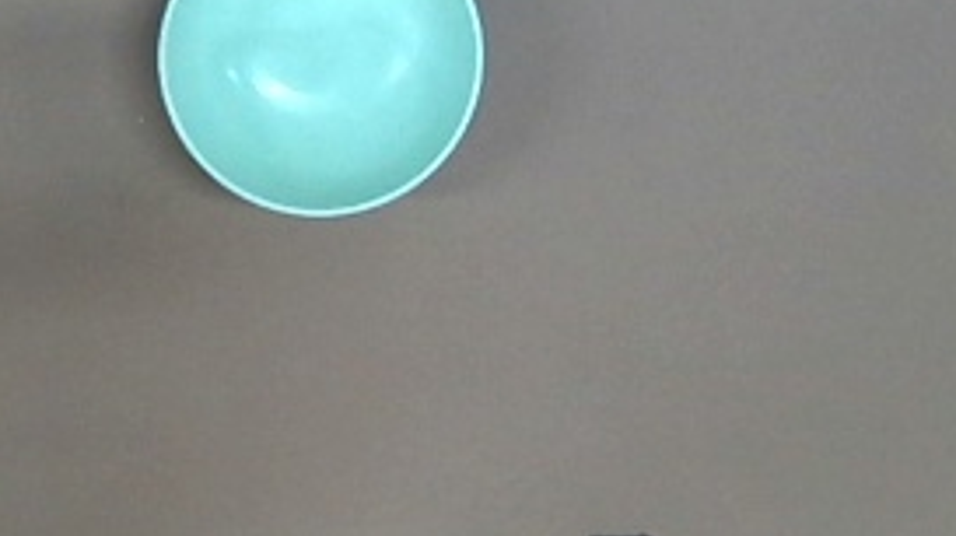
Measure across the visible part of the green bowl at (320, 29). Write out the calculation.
True span ≈ 13.9 cm
Opposite edges: (159, 57), (481, 57)
Span in the image = 481 − 159 = 322 px
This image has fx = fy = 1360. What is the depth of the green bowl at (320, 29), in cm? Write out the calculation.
Distance = focal length × true span / span in the image = 1360 × 13.9 / 322 = 58.7 cm
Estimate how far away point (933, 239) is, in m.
0.626
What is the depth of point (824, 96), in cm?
61.4
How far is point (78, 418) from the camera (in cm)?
64.3
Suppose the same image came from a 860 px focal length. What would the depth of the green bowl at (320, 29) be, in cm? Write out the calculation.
Distance = focal length × true span / span in the image = 860 × 13.9 / 322 = 37.1 cm
